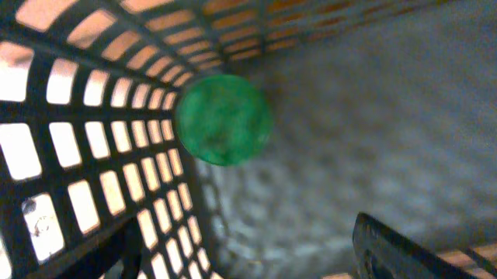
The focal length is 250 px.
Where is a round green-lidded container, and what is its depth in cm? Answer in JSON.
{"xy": [223, 111], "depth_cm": 17.5}
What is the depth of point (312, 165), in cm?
25.7
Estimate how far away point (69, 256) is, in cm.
6.4
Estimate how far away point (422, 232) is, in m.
0.26
